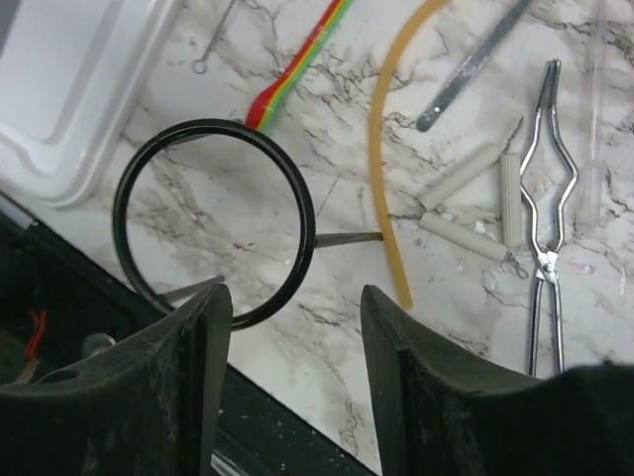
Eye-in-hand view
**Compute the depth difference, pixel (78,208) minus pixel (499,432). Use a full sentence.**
The depth gap between pixel (499,432) and the farther pixel (78,208) is 26.0 centimeters.

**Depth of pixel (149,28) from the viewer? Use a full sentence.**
The range from the camera to pixel (149,28) is 27.3 centimeters.

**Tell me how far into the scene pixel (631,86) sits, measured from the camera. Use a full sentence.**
Pixel (631,86) appears at a camera distance of 24.8 centimeters.

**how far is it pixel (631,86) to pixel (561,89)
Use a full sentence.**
The real-world distance between pixel (631,86) and pixel (561,89) is approximately 3.8 centimeters.

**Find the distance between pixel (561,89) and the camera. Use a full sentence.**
From the viewpoint of this photo, pixel (561,89) is 25.3 centimeters away.

